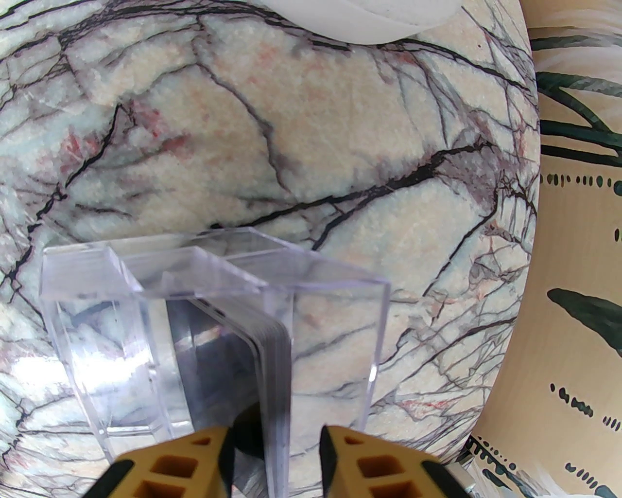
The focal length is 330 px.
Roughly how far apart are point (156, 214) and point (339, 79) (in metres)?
0.10

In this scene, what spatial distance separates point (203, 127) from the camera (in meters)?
0.12

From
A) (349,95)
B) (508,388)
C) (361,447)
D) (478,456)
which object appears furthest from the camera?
(478,456)

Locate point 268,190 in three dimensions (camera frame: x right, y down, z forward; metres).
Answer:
(-0.005, -0.025, 0.135)

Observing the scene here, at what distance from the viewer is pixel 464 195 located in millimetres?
175

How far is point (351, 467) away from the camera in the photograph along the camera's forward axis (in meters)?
0.06

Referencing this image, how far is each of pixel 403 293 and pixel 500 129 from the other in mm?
138

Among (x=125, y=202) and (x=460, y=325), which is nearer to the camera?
(x=125, y=202)

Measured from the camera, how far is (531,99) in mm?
183

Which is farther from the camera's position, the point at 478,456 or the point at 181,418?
the point at 478,456

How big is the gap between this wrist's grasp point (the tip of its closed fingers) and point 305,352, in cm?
7.5

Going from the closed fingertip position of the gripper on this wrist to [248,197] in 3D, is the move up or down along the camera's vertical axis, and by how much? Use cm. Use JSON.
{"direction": "up", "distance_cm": 7.1}

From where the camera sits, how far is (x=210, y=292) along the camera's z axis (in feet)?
0.29

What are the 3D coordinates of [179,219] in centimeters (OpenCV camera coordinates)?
(-4.0, -1.3, 12.6)

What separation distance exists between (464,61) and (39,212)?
24.2 cm

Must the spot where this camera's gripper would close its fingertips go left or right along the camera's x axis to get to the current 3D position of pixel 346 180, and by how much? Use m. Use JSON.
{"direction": "right", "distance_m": 0.028}

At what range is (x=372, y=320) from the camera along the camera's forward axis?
17.4 cm

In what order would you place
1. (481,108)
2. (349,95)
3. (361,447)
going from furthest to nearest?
(481,108) → (349,95) → (361,447)

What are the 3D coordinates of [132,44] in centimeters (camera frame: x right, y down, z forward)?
(-5.9, -8.2, 9.8)

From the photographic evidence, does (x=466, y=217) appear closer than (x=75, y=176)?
No

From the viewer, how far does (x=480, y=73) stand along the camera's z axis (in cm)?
15.7

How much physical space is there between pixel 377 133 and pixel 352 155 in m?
0.02

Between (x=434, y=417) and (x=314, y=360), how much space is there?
169 millimetres

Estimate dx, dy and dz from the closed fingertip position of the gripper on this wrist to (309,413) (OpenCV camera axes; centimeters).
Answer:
(1.5, 4.9, 9.1)

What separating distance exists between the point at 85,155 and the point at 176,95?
4.3cm

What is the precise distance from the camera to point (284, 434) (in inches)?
3.23

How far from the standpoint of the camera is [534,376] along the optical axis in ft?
0.90
